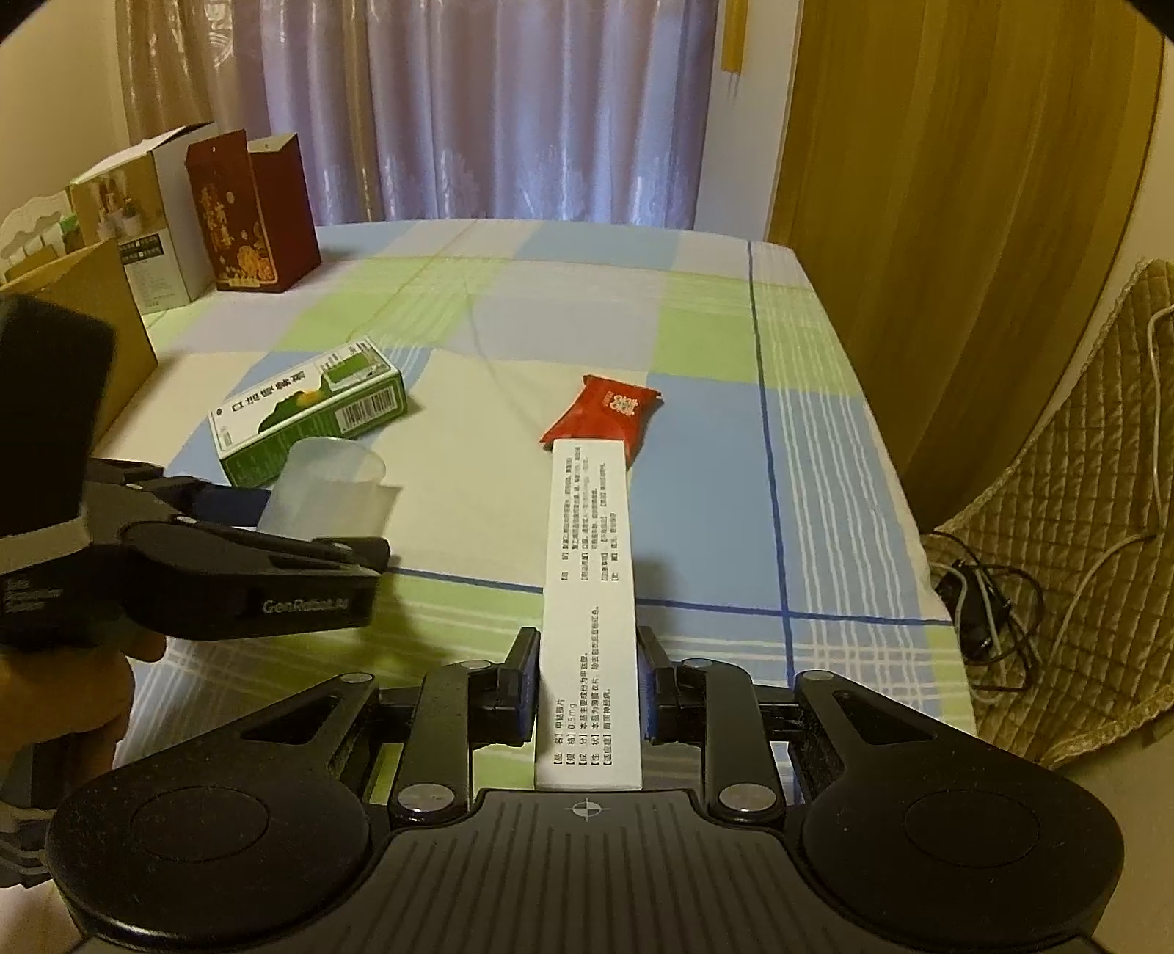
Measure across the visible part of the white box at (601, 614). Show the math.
Real size ≈ 2.1 cm
Opposite edges: (543, 614), (634, 614)
Size in the image = 634 - 543 = 91 px
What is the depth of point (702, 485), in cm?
27.6
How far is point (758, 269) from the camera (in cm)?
47.0
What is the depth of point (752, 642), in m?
0.216
